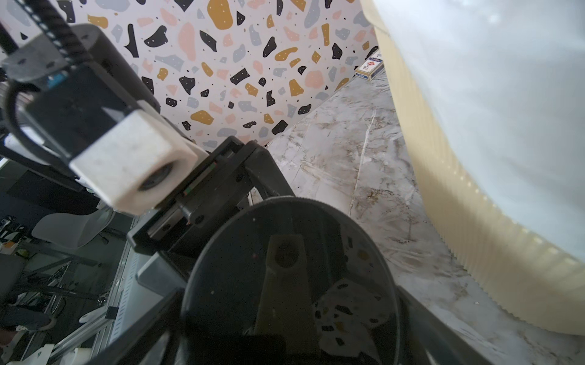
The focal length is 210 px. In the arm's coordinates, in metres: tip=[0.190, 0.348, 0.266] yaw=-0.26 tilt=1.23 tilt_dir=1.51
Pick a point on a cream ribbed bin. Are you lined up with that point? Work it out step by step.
Cream ribbed bin: at (529, 275)
Spot straight below the gripper: (388, 345)
Gap right in the picture ≈ 0.118 m
Gap up in the picture ≈ 0.020 m
Picture right, in the arm's axes = (cos(yaw), sin(yaw)) = (cos(-0.26), sin(-0.26)) = (0.966, -0.257)
Picture up, in the arm's axes = (-sin(yaw), cos(yaw)) = (0.257, 0.966)
Move = gap right * picture right + gap up * picture up = 0.118 * (0.966, -0.257) + 0.020 * (0.257, 0.966) = (0.119, -0.011) m
New position = tip + move = (0.190, 0.348) + (0.119, -0.011) = (0.309, 0.337) m
Length of the move = sqrt(0.119^2 + (-0.011)^2) = 0.120 m
Lined up (within 0.02 m)? 0.120 >= 0.02, so no
